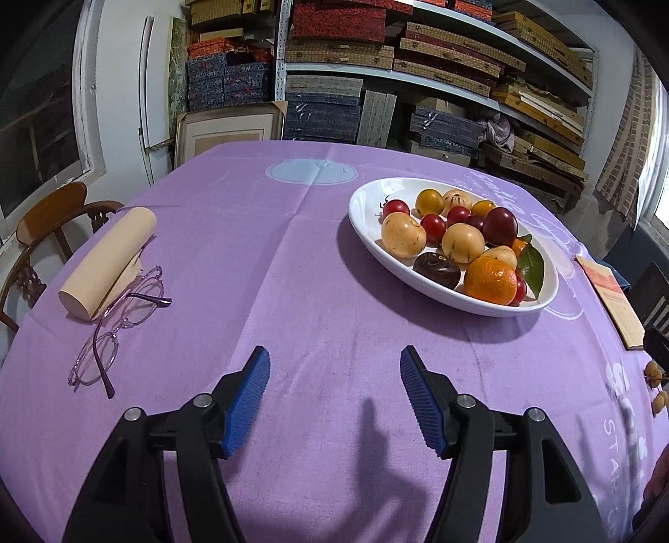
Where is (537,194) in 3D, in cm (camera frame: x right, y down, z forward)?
(119.6, -53.4, 110.9)

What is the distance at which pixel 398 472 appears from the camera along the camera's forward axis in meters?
0.113

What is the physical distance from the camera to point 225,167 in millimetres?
438

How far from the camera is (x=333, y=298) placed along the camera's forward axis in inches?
8.20

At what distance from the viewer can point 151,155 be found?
3.291ft

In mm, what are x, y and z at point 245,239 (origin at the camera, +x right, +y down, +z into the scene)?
(-97, -49, 260)

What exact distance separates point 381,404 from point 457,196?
0.943 feet

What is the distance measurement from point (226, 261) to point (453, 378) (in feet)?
0.725

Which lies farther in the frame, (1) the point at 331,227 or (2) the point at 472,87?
(2) the point at 472,87

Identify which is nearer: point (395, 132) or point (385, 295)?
point (385, 295)

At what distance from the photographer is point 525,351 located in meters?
0.179

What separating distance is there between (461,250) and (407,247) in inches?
2.30

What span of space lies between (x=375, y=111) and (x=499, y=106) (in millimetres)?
697

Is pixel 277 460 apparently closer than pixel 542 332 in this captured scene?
Yes

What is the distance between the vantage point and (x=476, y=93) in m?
0.896

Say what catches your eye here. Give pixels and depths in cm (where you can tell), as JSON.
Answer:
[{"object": "white oval plate", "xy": [368, 201], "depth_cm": 29.1}, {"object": "dark plum", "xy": [500, 227], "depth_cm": 21.9}, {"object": "cream roll", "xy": [111, 261]}, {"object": "purple tablecloth", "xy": [251, 251], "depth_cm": 24.6}]

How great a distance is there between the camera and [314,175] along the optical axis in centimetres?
41.7

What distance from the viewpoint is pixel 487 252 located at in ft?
0.697
